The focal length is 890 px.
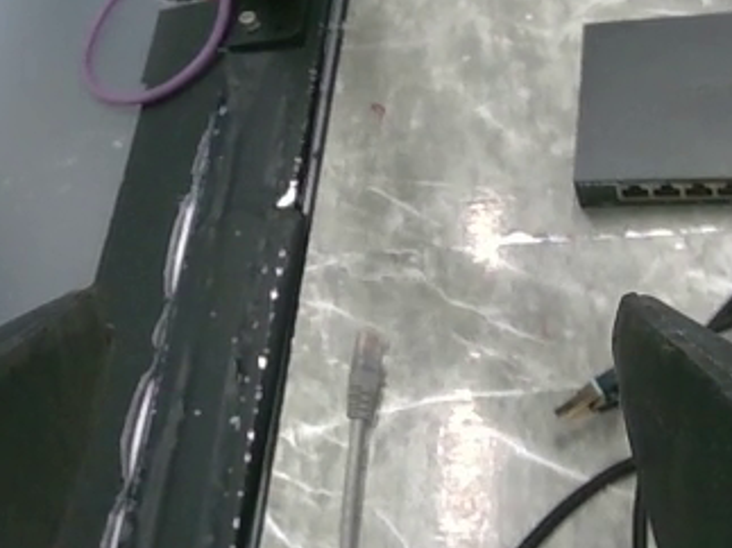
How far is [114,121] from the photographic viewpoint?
1.901 feet

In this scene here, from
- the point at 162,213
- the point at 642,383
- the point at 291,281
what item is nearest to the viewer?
the point at 642,383

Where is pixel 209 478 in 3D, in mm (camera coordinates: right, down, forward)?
(-76, 99, 442)

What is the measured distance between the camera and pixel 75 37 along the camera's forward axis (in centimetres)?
63.2

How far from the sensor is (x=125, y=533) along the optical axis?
1.452 ft

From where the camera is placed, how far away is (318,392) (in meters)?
0.448

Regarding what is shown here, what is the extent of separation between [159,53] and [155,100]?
0.042 m

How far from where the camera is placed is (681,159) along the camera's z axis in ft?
1.346

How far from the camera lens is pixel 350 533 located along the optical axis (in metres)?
0.406

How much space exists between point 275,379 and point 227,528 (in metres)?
0.076

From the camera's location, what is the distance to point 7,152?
600mm

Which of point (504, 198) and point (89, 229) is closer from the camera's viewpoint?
point (504, 198)

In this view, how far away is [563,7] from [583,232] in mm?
150

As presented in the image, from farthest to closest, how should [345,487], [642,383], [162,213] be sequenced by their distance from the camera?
[162,213], [345,487], [642,383]

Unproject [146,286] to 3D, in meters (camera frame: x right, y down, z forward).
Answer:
(-0.124, 0.006, 0.507)

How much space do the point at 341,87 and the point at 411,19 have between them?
0.062 m

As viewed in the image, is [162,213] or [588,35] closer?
[588,35]

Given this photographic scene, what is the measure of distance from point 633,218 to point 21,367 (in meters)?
0.361

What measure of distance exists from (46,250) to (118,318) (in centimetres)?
8.1

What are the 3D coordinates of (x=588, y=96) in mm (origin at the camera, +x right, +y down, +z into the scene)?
(112, -90, 442)

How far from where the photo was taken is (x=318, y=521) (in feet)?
1.370

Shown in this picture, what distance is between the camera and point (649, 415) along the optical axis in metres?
0.130

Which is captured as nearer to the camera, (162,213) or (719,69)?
(719,69)
